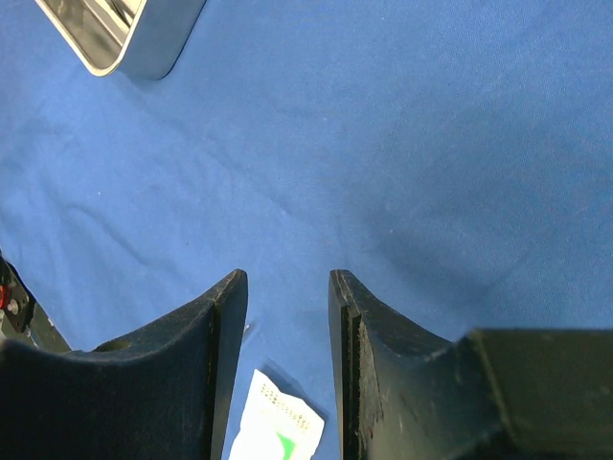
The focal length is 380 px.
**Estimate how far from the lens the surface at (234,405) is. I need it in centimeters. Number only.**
28.0

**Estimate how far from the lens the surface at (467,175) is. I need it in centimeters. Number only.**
18.3

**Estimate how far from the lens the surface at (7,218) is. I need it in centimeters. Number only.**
44.6

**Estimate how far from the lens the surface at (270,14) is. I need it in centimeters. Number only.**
23.4

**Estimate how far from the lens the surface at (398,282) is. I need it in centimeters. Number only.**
20.6

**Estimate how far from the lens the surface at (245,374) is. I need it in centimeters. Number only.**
27.1

